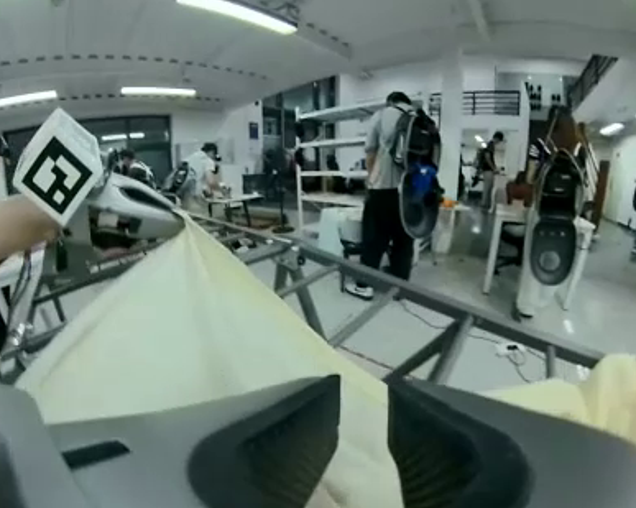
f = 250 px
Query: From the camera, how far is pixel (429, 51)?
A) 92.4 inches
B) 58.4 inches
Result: A)
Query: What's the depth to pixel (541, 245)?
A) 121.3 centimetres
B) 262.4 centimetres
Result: A)
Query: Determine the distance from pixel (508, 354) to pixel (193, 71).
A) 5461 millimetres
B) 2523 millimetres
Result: A)
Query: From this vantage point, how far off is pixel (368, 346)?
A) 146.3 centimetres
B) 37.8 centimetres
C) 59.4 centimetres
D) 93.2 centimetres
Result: A)
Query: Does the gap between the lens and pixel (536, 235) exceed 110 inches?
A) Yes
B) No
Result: B)
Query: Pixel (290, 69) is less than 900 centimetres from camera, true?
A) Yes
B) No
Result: A)
